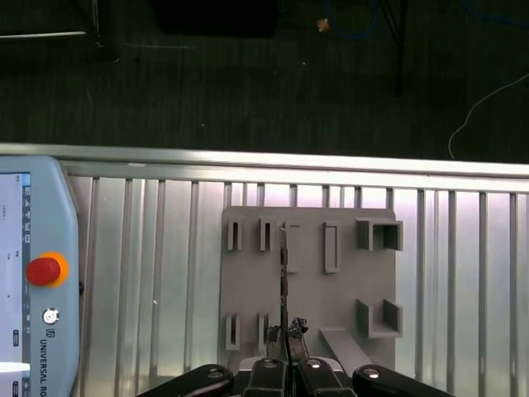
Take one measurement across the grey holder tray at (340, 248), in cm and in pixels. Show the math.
True size ≈ 20.6 cm
Edges: (221, 289), (394, 292)
Size in the image = sqrt((394 - 221)^2 + (292 - 289)^2) = 173 px
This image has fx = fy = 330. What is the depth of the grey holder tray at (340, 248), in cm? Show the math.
Distance = focal length * true size / size in the image = 330 * 20.6 / 173 = 39.3 cm
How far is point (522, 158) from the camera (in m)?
1.23
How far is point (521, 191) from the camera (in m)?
0.41
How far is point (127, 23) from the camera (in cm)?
119.1
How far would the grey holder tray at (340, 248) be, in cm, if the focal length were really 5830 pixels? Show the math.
Distance = focal length * true size / size in the image = 5830 * 20.6 / 173 = 694.2 cm
